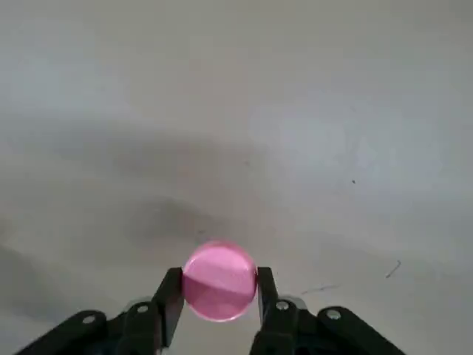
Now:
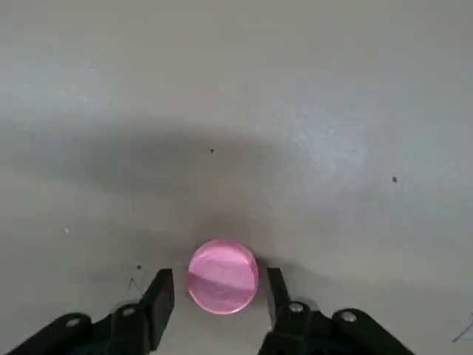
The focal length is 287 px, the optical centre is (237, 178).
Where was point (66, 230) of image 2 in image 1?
[161, 210]
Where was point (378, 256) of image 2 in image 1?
[344, 227]
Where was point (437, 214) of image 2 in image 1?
[378, 202]
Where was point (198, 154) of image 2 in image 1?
[241, 166]
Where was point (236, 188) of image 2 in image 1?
[263, 187]
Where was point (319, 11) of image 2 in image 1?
[312, 87]
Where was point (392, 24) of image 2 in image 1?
[353, 95]
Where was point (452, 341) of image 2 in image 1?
[385, 276]
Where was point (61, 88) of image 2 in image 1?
[161, 127]
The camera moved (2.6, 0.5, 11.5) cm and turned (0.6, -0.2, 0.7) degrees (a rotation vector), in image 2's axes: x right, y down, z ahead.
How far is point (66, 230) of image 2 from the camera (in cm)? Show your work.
Same point in image 1: (161, 210)
Lens distortion: small
With the camera's turn undone = (161, 210) rotated by (-0.6, 0.2, -0.7) degrees = (162, 214)
Disparity in x = 162 - 66 = 96 px
Pixels from centre = 162 - 237 = -75 px
Depth = (focal length * move right - pixels from centre * move ahead) / disparity = (287 * 2.6 - (-75) * 11.5) / 96 = (746.2 - (-862.5)) / 96 = 1608.7 / 96 = 16.8 cm
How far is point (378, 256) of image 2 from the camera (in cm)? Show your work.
Same point in image 1: (344, 227)
Lens distortion: small
With the camera's turn undone = (344, 227) rotated by (-0.6, 0.2, -0.7) degrees = (346, 229)
Disparity in x = 346 - 378 = -32 px
Pixels from centre = 346 - 237 = 109 px
Depth = (focal length * move right - pixels from centre * move ahead) / disparity = (287 * 2.6 - 109 * 11.5) / (-32) = (746.2 - 1253.5) / (-32) = -507.3 / (-32) = 15.9 cm
